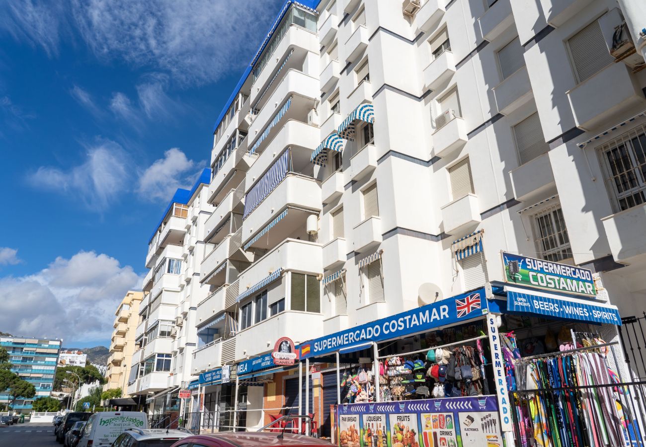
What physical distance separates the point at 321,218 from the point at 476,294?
12.5m

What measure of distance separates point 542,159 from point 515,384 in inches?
275

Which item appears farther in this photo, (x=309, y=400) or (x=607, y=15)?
(x=309, y=400)

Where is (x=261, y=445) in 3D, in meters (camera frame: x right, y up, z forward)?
(-0.58, -2.10, 4.38)

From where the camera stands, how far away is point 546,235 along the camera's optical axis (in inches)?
511

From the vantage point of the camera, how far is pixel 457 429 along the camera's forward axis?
810cm

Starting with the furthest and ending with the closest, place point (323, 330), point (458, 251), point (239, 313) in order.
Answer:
point (239, 313)
point (323, 330)
point (458, 251)

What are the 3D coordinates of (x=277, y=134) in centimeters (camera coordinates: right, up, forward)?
(-231, 454, 2359)

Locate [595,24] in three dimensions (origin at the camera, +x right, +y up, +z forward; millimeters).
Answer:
(6957, 5092, 11844)

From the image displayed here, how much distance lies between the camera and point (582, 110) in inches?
444

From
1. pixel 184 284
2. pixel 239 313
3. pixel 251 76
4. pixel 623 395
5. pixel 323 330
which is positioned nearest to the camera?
pixel 623 395

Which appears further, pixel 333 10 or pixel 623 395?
pixel 333 10

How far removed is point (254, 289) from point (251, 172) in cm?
758

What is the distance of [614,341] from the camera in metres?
9.28

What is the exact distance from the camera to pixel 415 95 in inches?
752

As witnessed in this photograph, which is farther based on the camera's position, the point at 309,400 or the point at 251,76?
the point at 251,76

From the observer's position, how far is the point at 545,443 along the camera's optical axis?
7934 mm

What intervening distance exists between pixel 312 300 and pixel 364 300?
10.2ft

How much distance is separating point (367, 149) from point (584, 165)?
8.50 m

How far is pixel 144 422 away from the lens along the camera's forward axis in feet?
45.6

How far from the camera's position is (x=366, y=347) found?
39.9ft

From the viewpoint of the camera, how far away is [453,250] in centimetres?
1572

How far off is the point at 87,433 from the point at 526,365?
12606mm
